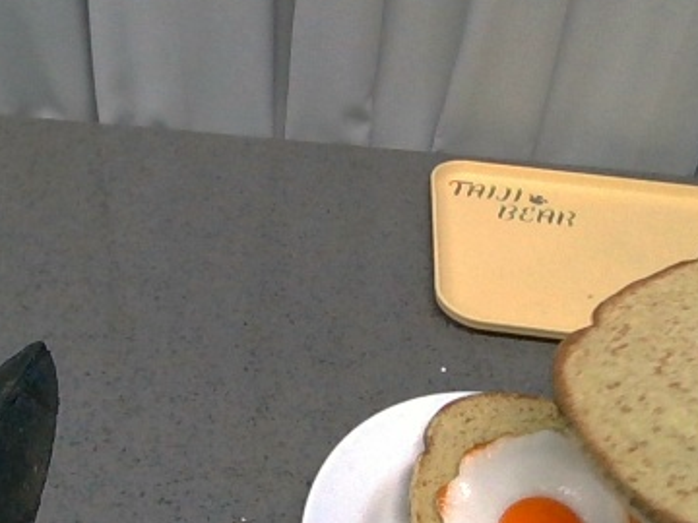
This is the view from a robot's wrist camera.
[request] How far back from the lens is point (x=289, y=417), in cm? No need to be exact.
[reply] 46
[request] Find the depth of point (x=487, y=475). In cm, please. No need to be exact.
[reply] 36
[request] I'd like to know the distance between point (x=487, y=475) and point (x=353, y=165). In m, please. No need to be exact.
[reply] 0.41
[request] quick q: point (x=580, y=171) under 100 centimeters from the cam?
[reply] yes
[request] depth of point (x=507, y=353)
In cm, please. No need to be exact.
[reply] 53
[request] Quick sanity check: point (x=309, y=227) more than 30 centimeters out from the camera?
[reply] yes
